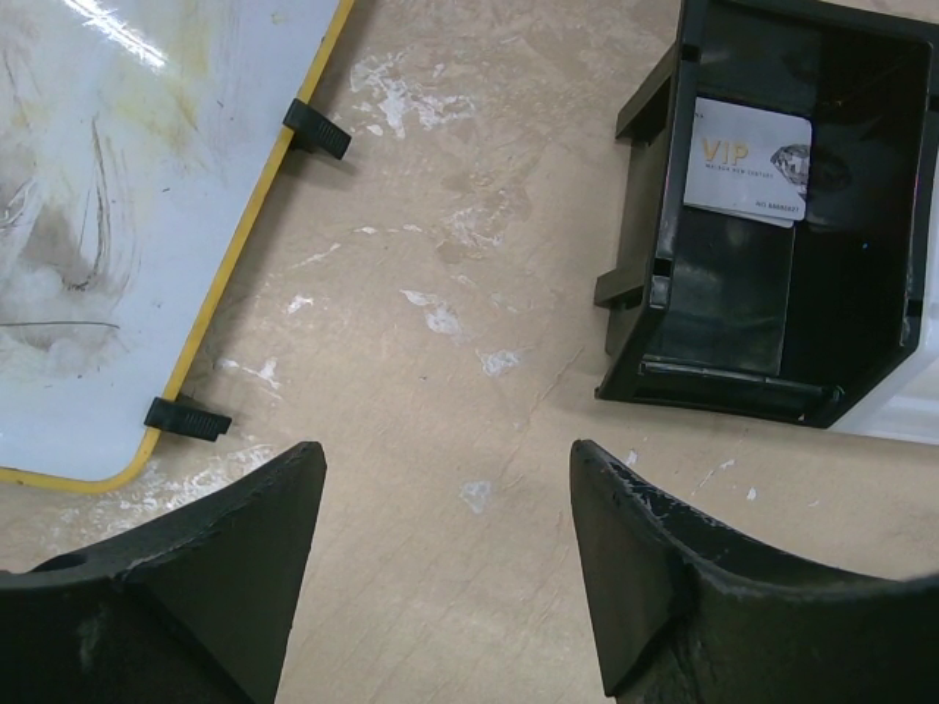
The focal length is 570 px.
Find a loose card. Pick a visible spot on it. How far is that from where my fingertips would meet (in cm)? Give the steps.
Where the fingertips would meet: at (445, 453), depth ~ 14.8 cm
Loose card: at (744, 160), depth ~ 30.6 cm
Ahead = object depth - fingertip depth = 30.6 - 14.8 = 15.8 cm
Right of the fingertips ~ 15.3 cm
Down from the fingertips ~ -13.1 cm
Distance = sqrt(ahead**2 + right**2 + down**2) = sqrt(15.8**2 + 15.3**2 + (-13.1)**2) = 25.6 cm
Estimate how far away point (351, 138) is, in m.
0.271
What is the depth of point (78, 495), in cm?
27.9
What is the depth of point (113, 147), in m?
0.227
